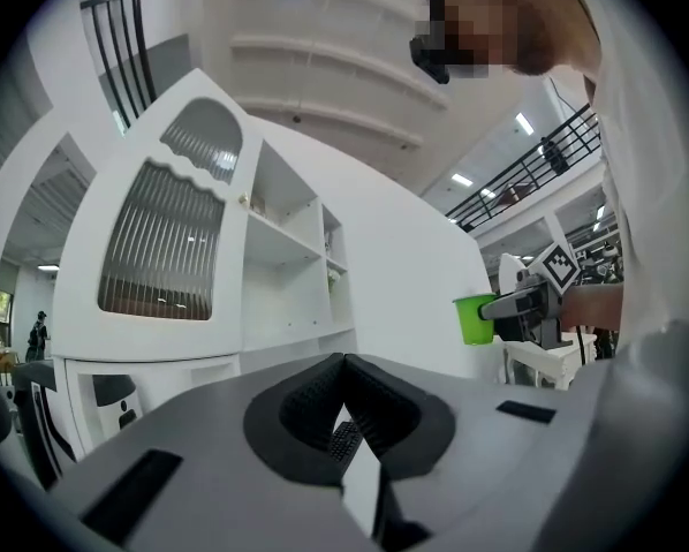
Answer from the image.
(1) Guess how far the surface at [236, 317] is from the lens.
Solution: 0.3 meters
(2) depth of the surface at [461, 160]
Solution: 3.8 meters
(3) Check: the surface at [305, 251] nearer than 0.36 meters to camera?
Solution: no
(4) Which is more close to camera, the surface at [282, 375] or the surface at [487, 356]?
Solution: the surface at [282, 375]
(5) Which one is more in the foreground, the surface at [280, 114] or the surface at [337, 199]?
Solution: the surface at [337, 199]
(6) How much distance lies between the surface at [461, 160] and the surface at [487, 356], point to point?
Solution: 5.0 meters
